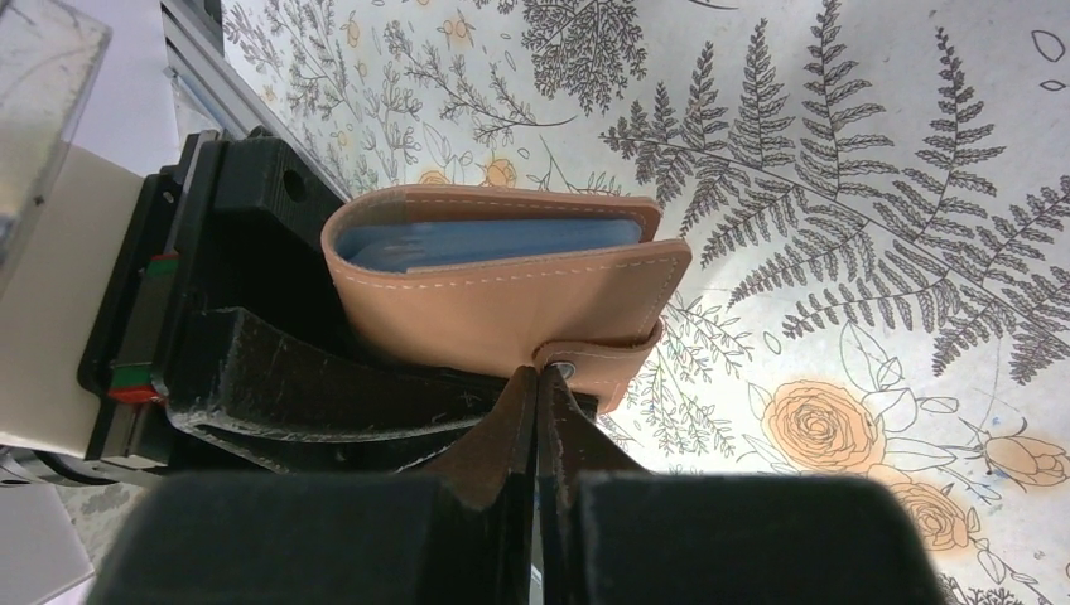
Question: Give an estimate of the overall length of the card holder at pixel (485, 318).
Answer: 0.076 m

